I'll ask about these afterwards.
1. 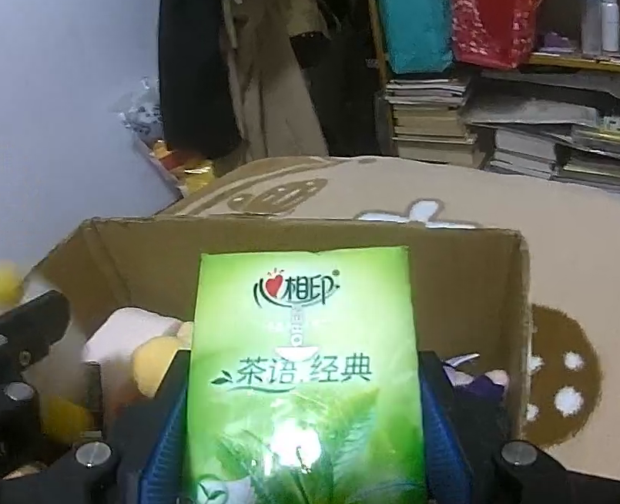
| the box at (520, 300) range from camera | 6.2 inches |
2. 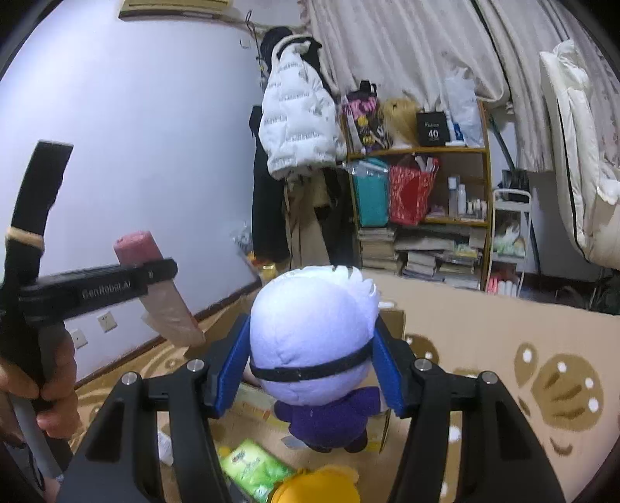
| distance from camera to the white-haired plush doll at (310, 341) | 3.5 inches |
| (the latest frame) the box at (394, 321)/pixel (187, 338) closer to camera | pixel (187, 338) |
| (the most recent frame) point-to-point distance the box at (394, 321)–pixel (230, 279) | 48.6 inches |
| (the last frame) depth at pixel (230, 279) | 53.8 inches |
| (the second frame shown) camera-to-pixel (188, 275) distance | 45.9 inches |
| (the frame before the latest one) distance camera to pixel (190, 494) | 3.5 inches |
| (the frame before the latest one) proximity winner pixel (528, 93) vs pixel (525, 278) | pixel (525, 278) |
